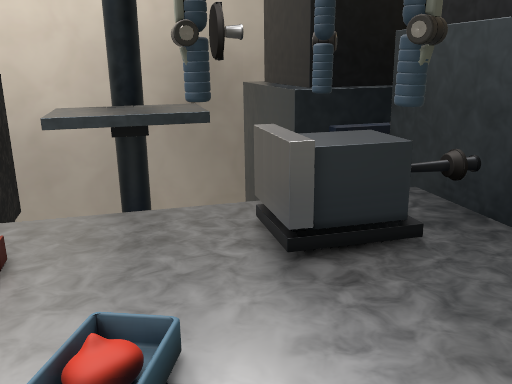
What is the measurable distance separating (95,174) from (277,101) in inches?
73.84

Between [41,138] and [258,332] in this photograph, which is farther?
[41,138]

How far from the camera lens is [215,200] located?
3780mm

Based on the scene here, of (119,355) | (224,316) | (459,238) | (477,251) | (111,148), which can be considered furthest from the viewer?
(111,148)

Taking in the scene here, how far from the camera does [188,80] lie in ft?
0.940

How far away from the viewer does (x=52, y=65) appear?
3.242 meters

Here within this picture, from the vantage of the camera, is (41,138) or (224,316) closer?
(224,316)

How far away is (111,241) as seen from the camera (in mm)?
1006

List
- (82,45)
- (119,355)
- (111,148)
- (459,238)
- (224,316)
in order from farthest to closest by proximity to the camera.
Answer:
(111,148) > (82,45) > (459,238) > (224,316) > (119,355)

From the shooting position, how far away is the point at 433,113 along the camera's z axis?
4.513ft

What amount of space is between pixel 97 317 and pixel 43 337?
102 mm

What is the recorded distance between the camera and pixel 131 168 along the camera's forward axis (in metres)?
2.609

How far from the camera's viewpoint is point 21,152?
3.330 metres

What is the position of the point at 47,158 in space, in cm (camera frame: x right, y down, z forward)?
(-147.5, -23.7, 338.3)

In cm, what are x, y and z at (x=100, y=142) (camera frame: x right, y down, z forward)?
(-112.1, -35.7, 344.8)

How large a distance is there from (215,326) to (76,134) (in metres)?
3.035

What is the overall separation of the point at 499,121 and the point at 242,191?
2778 mm

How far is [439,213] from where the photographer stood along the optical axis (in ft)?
3.792

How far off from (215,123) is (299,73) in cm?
158.1

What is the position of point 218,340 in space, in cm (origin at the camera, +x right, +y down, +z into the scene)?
(-5.0, 19.9, 64.2)

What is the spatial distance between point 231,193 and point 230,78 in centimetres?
89.0

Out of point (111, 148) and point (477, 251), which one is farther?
point (111, 148)

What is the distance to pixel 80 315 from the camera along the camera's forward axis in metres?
0.712
